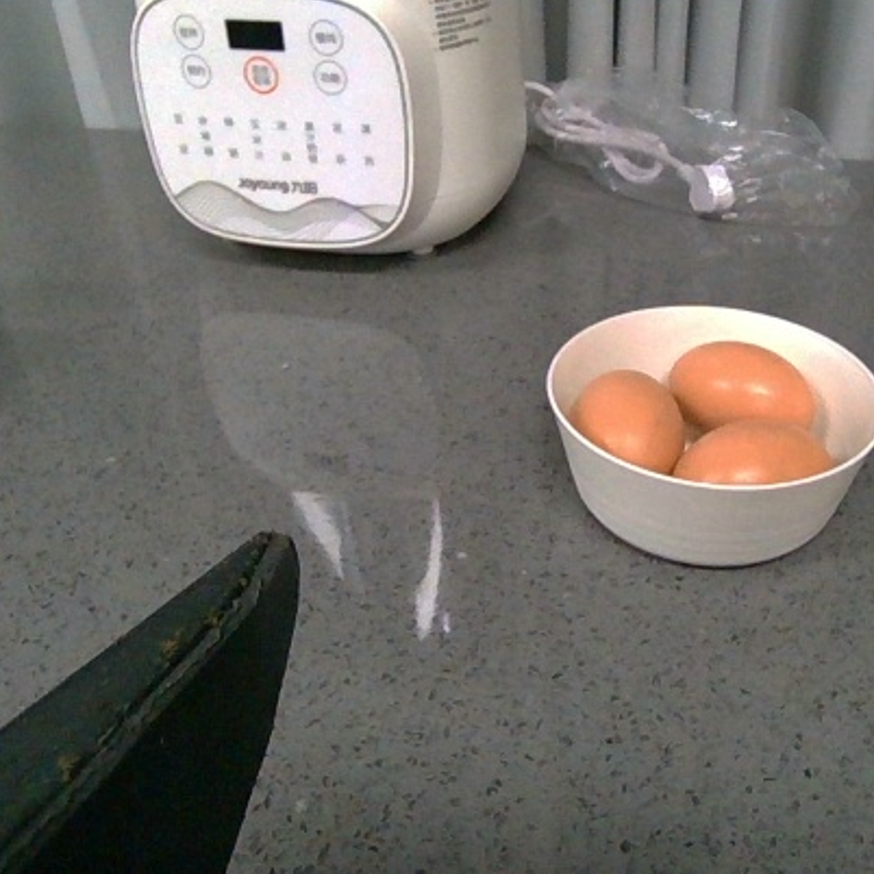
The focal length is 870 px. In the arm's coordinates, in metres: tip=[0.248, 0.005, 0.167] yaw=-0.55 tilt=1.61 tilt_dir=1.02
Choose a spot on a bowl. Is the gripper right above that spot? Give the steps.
Bowl: pixel (716, 516)
Going straight down, the gripper lands: below the image
Offset right in the image: about 0.037 m
Offset up in the image: about 0.139 m
Image right, in the arm's axes = (cos(yaw), sin(yaw)) = (cos(-0.55), sin(-0.55)) = (0.853, -0.523)
Image up, in the arm's axes = (-sin(yaw), cos(yaw)) = (0.523, 0.853)
Move = offset right * image right + offset up * image up = 0.037 * (0.853, -0.523) + 0.139 * (0.523, 0.853) = (0.104, 0.099) m
Target = tip + move = (0.248, 0.005) + (0.104, 0.099) = (0.352, 0.104) m
Distance to move = sqrt(0.104^2 + 0.099^2) = 0.144 m
Lined up (within 0.02 m)? 0.144 >= 0.02, so no
